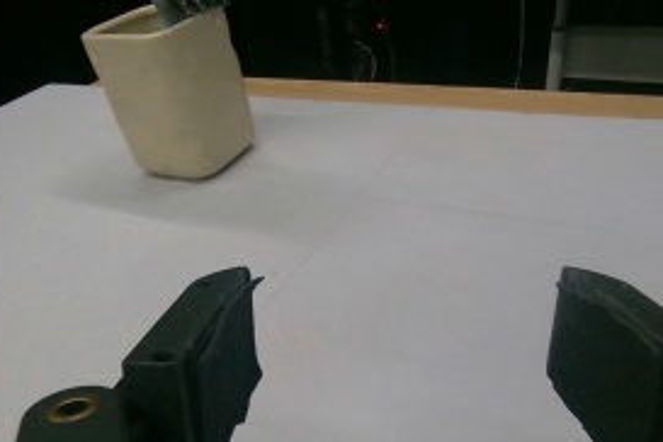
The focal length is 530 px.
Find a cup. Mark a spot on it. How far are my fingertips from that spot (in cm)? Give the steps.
Where the fingertips would meet: pixel (402, 322), depth ≈ 11.2 cm
Cup: pixel (173, 93), depth ≈ 35.4 cm
Ahead = object depth - fingertip depth = 35.4 - 11.2 = 24.2 cm
Right of the fingertips ≈ -13.5 cm
Down from the fingertips ≈ -13.9 cm
Distance = √(ahead² + right² + down²) = √(24.2² + (-13.5)² + (-13.9)²) = 31.0 cm
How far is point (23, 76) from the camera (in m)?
1.255
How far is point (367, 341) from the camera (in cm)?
25.4
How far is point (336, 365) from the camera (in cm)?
24.5
